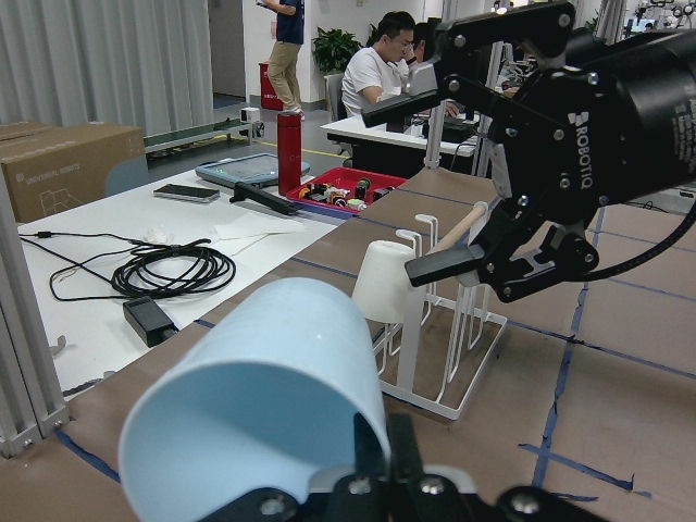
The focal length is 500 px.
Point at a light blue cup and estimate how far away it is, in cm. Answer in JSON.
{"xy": [252, 412], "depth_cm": 19.4}
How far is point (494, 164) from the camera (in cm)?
26.2
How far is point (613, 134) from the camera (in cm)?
24.0
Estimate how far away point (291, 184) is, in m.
1.39
